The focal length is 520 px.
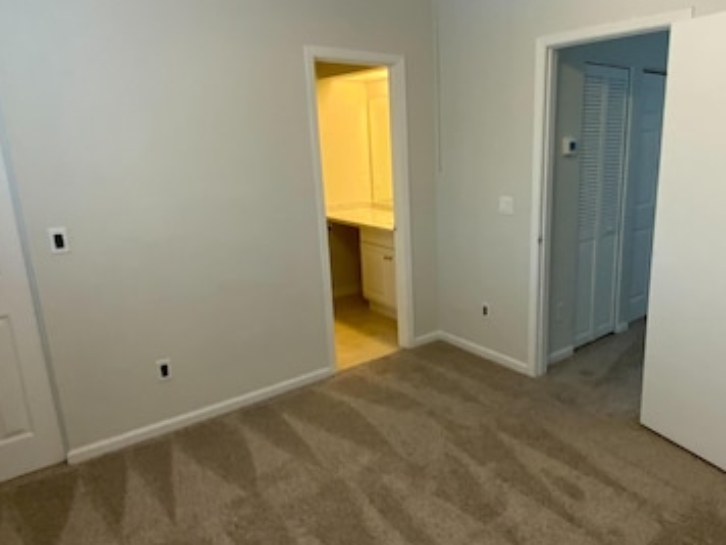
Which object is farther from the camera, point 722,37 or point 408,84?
point 408,84

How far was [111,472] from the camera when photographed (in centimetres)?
271

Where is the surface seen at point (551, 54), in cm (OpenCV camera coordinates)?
(109, -124, 276)

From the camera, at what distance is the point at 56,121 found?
2.51 metres

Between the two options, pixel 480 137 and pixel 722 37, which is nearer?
pixel 722 37

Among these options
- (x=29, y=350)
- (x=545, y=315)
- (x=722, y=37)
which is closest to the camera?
(x=722, y=37)

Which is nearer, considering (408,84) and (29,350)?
(29,350)

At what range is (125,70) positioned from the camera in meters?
2.59

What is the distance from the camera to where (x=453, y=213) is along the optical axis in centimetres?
361

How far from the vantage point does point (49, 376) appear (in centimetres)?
275

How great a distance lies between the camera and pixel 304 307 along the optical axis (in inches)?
131

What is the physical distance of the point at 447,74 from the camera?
3410 millimetres

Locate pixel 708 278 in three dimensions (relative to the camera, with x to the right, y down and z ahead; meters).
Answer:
(1.57, 0.03, 2.13)

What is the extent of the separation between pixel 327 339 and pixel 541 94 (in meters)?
2.01

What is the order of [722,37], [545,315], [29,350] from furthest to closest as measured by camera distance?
[545,315]
[29,350]
[722,37]

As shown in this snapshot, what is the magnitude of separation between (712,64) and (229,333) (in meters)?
2.77

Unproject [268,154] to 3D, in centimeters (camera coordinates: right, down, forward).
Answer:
(-50, -67, 299)

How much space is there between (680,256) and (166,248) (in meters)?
2.57

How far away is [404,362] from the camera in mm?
3618

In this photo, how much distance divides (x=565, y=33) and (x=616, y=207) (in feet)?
4.72

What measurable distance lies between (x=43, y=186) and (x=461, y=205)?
92.4 inches

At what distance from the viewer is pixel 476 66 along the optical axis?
3.20 metres

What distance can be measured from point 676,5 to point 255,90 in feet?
7.00
